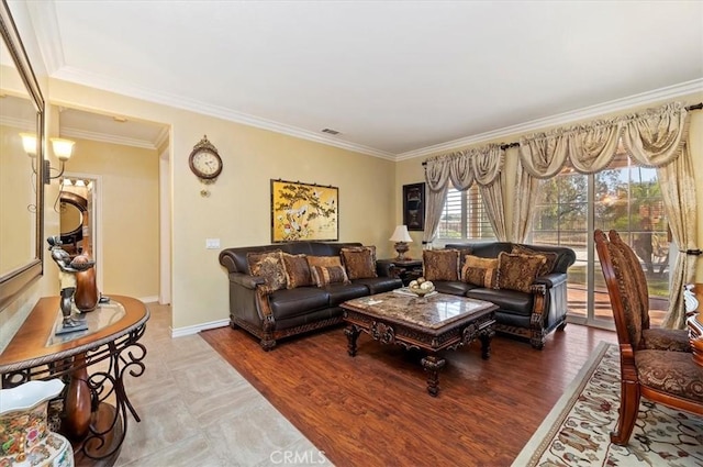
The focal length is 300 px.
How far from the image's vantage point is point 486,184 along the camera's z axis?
180 inches

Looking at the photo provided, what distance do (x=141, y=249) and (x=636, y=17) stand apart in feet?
21.1

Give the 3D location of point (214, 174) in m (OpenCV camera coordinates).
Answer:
(-1.68, -0.73, 3.72)

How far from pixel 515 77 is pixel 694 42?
127cm

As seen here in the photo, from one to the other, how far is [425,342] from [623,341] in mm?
1166

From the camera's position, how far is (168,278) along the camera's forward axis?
16.1ft

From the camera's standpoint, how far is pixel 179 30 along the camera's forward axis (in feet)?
7.47

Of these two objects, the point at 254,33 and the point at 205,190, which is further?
the point at 205,190

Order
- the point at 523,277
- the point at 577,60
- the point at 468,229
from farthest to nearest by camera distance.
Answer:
the point at 468,229
the point at 523,277
the point at 577,60

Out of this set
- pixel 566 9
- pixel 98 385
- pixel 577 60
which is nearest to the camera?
pixel 98 385

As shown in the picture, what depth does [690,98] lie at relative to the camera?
3.16 m

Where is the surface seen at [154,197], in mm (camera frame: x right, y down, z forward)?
(-3329, -612, 5117)

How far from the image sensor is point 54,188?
10.1 ft

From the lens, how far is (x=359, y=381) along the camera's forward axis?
8.04 ft

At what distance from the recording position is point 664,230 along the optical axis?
3.40 metres

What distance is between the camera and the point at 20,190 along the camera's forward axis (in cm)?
158

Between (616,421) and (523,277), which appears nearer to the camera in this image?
(616,421)

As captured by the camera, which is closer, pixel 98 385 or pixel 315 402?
pixel 98 385

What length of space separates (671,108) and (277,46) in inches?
159

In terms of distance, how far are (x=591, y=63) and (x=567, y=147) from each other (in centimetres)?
134

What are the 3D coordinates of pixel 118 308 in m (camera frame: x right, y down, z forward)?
(-1.37, 0.44, 1.78)

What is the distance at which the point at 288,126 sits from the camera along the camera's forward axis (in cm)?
440

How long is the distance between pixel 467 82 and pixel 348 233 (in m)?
3.00
